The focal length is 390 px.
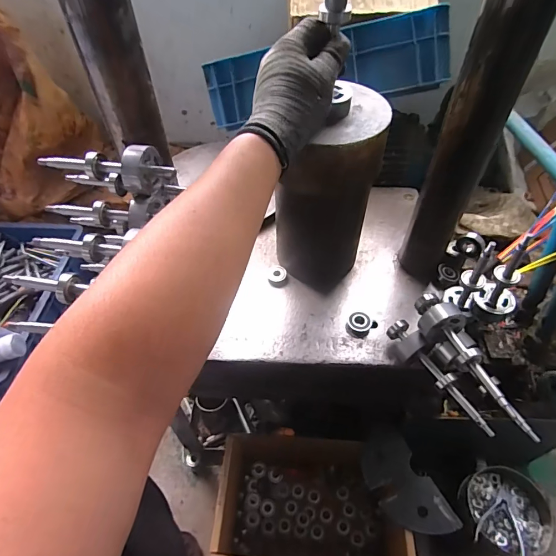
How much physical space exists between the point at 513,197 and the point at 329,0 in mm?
651

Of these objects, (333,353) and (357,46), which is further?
(357,46)

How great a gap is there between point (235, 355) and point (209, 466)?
17.23 inches

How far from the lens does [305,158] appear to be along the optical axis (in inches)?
16.73

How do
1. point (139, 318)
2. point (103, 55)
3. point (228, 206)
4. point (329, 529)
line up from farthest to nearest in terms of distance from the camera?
point (329, 529) > point (103, 55) > point (228, 206) > point (139, 318)

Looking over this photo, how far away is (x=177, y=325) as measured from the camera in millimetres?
244

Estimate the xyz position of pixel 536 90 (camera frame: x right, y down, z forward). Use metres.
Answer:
(0.687, -0.499, 1.038)

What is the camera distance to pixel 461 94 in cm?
42.4

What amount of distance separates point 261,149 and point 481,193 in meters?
0.76

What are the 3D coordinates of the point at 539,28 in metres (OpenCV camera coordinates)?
(0.242, -0.232, 0.362)

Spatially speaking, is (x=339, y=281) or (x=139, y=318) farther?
(x=339, y=281)

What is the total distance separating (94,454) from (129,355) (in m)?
0.05

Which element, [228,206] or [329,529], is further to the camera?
[329,529]

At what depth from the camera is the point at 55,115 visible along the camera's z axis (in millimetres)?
917

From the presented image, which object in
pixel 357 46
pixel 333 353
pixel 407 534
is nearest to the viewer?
pixel 333 353

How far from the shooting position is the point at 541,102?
1018 mm

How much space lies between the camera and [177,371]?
251mm

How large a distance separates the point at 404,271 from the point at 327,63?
0.36 metres

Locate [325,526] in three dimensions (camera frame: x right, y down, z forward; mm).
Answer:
(93, 487, 765)

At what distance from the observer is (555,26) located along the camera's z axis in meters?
0.94

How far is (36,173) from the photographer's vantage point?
983mm

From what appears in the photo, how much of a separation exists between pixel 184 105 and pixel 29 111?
375 mm

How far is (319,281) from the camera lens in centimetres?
59.3
